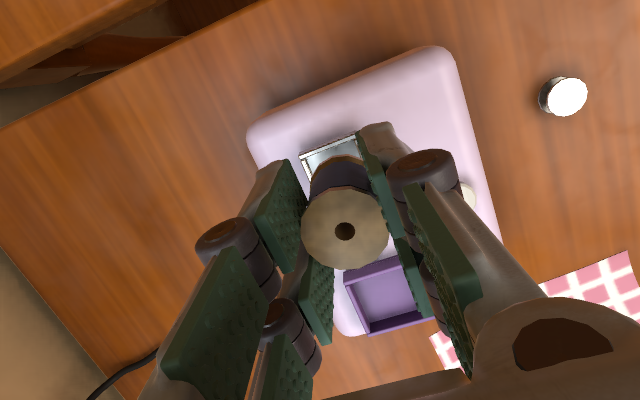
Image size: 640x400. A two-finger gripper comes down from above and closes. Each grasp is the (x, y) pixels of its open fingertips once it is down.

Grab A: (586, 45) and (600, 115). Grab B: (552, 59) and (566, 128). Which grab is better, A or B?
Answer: B

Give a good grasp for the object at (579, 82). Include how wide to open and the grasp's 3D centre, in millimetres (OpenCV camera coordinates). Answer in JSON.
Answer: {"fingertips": [[544, 130], [575, 57]], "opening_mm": 44, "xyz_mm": [147, -64, 224]}

